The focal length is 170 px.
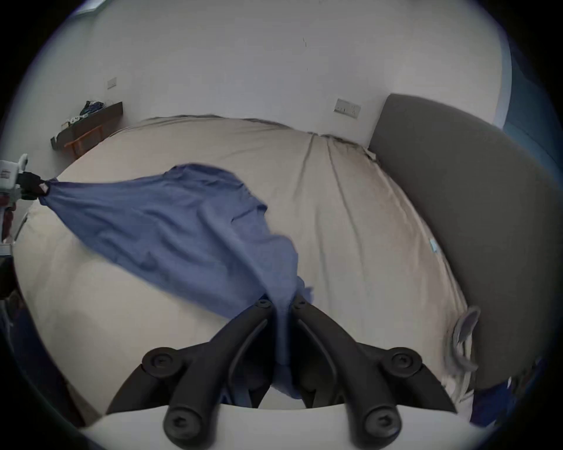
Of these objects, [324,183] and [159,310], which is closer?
[159,310]

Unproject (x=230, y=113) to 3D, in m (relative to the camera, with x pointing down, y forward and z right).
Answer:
(-0.833, 1.025, -0.377)

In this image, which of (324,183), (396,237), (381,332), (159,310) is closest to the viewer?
(159,310)

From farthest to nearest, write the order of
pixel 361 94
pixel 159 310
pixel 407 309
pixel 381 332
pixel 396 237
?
1. pixel 361 94
2. pixel 396 237
3. pixel 407 309
4. pixel 381 332
5. pixel 159 310

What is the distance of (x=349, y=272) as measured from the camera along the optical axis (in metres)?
0.309

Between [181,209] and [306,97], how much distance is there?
111.9 cm

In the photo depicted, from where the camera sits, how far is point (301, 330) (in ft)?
0.232

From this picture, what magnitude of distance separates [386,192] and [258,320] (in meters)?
0.728

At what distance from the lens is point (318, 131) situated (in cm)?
109.1

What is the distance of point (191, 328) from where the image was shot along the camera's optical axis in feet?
0.613

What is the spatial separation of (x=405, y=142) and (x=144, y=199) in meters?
1.097

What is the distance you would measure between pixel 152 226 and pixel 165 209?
43 mm

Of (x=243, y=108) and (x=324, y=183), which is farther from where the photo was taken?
(x=243, y=108)

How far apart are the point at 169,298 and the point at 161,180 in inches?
12.21

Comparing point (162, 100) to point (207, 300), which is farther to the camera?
point (162, 100)

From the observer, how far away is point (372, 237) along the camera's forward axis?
39.4cm

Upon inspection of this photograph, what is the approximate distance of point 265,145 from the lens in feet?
2.296

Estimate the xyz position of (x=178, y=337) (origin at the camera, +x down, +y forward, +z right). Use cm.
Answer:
(16.0, 17.2, -14.6)

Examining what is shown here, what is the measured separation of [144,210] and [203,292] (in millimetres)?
226

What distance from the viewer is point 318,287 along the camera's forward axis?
27.6 centimetres

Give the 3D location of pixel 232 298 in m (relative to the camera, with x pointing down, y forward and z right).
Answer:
(0.092, 0.192, -0.062)

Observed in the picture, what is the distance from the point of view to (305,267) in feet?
0.989

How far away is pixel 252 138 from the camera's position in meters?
0.751
